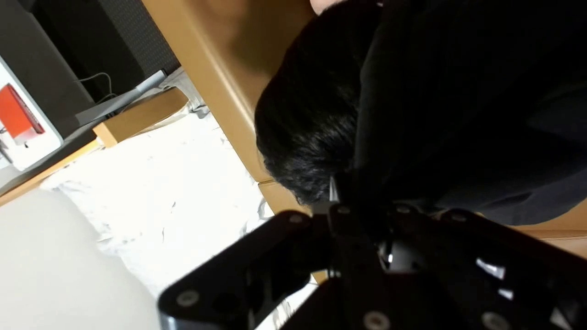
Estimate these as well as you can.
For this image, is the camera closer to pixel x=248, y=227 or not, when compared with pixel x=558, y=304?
No.
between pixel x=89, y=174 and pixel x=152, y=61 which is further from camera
Pixel x=152, y=61.
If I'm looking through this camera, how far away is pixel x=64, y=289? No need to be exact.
2.0 m.
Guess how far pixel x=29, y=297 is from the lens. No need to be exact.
1.9 m.
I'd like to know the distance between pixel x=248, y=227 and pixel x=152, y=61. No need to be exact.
1.4 m.
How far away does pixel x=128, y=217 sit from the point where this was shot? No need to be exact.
1.8 m.
